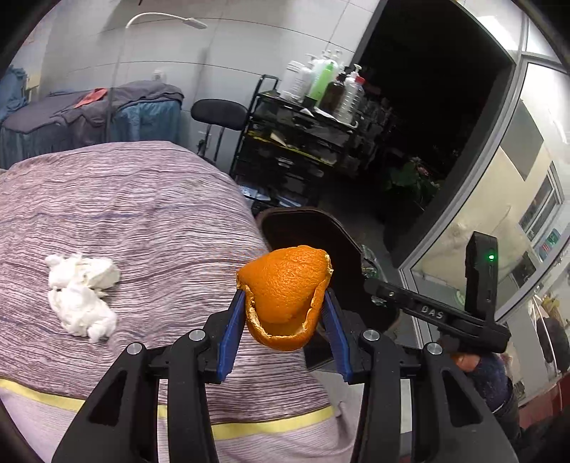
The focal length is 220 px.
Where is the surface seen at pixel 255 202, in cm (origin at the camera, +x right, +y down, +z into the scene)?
(-10.6, -12.9, 75.9)

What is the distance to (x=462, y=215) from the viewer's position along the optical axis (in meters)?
1.161

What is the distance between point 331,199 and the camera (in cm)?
220.9

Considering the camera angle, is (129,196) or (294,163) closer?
(129,196)

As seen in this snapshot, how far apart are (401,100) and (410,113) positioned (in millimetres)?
218

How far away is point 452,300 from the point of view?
4.779 feet

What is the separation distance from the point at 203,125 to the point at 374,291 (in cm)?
124.4

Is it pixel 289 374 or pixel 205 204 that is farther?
pixel 205 204

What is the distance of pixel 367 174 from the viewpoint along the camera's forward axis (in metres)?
2.884

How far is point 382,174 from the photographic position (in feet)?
6.378

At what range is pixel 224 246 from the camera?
0.233 m

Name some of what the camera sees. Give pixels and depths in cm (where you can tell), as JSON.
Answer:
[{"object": "striped bedcover", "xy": [142, 199], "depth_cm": 23.8}, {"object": "crumpled tissue", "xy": [82, 295]}, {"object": "curled orange peel", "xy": [285, 285], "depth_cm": 10.7}]

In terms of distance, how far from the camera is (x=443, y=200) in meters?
1.210

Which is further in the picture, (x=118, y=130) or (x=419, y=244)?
(x=419, y=244)

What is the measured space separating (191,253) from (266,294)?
138 mm

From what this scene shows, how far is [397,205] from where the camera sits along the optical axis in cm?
200.5

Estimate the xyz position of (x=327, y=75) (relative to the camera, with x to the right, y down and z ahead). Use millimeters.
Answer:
(152, -595, 624)

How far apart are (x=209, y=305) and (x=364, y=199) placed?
2674 mm
